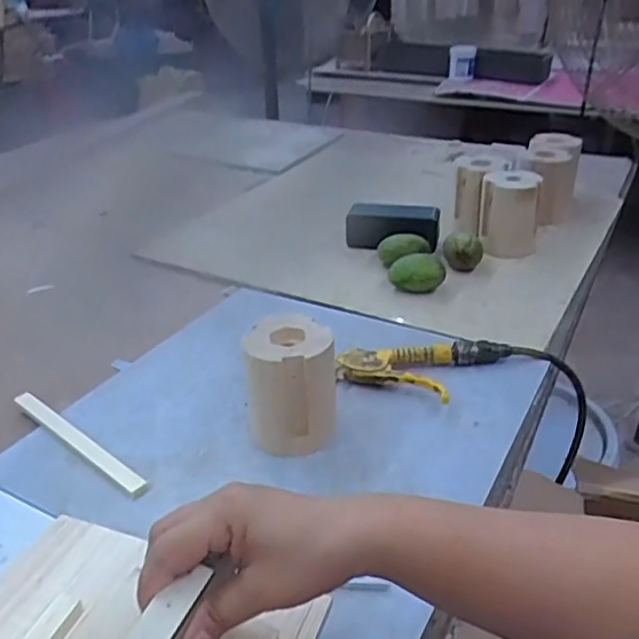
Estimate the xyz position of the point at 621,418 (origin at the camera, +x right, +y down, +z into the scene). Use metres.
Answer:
(0.678, 0.223, 1.463)

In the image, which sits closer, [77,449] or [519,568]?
[519,568]

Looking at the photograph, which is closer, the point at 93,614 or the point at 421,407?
the point at 93,614

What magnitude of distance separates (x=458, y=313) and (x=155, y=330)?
38.3 cm

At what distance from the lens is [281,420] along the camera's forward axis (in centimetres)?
54.5

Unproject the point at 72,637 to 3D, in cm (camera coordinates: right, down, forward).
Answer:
(-14.9, 19.1, 39.2)

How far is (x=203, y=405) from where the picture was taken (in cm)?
63.7

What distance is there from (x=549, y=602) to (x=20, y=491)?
1.394ft

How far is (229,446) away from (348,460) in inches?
4.24

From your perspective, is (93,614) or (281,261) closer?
(93,614)

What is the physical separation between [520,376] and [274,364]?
10.80 inches

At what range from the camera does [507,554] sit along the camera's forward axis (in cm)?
32.0

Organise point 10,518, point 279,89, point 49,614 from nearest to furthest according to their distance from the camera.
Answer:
point 49,614 < point 10,518 < point 279,89

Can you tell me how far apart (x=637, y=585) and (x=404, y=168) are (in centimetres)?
104.8

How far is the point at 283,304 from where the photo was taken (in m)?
0.81

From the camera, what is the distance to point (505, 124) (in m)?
2.15

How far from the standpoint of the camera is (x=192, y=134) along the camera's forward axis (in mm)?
1381

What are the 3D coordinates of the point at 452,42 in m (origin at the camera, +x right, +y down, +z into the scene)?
(0.428, -0.887, 2.089)

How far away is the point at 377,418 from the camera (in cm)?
60.1

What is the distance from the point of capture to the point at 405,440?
0.58m

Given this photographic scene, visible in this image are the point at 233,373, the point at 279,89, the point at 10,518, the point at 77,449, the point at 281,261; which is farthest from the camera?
the point at 279,89

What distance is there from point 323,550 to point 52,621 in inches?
7.77

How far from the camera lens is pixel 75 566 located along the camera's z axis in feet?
1.41
